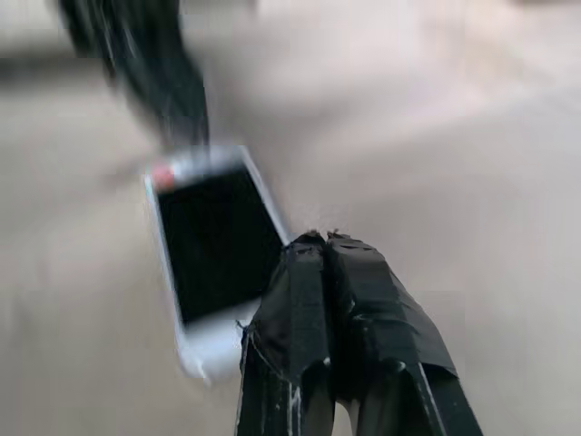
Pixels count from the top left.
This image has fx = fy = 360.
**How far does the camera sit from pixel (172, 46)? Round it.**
around 0.16 metres

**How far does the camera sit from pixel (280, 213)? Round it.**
around 0.18 metres

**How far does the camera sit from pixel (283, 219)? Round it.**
around 0.18 metres

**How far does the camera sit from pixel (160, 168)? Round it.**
around 0.20 metres

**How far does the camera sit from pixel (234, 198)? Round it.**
around 0.19 metres

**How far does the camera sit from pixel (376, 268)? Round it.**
around 0.07 metres

